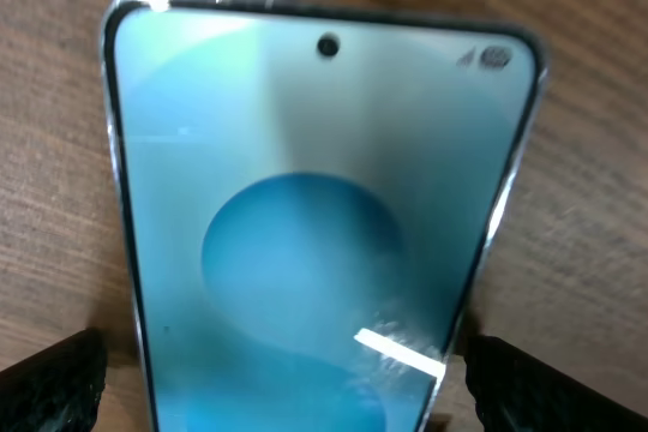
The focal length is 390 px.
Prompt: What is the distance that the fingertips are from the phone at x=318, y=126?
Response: About 58 mm.

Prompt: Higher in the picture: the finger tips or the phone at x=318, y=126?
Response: The phone at x=318, y=126.

